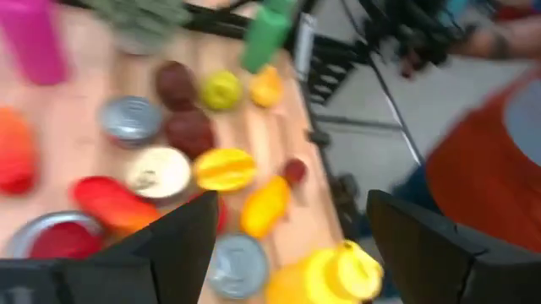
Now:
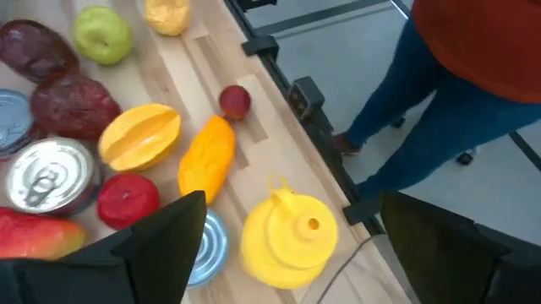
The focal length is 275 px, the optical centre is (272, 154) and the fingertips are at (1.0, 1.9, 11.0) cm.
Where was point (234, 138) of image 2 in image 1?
[286, 198]
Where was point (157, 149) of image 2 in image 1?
[235, 183]
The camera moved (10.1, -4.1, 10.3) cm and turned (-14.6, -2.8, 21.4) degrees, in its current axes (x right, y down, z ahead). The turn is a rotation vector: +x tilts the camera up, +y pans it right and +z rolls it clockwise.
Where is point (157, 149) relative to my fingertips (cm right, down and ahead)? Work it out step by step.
Same point in image 1: (235, 183)
Lens distortion: small
With the camera's turn undone = (235, 183) rotated by (14.6, 2.8, -21.4) degrees = (248, 123)
Disparity in x = 248 - 157 = 91 px
Pixels from centre = 248 - 272 = -24 px
Depth = (focal length × move right - pixels from centre × move ahead) / disparity = (275 × 10.1 - (-24) × 10.3) / 91 = (2777.5 - (-247.2)) / 91 = 3024.7 / 91 = 33.2 cm
Right of the camera = (x - centre x) × depth / focal length = (157 - 272) × 33.2 / 275 = -13.9 cm
Down from the camera = (y - centre y) × depth / focal length = (149 - 154) × 33.2 / 275 = -0.6 cm
Offset = (right, down, depth) - fingertips = (-13.9, -0.6, 33.2) - (1.0, 1.9, 11.0) = (-14.9, -2.5, 22.2) cm
Between the fingers? no
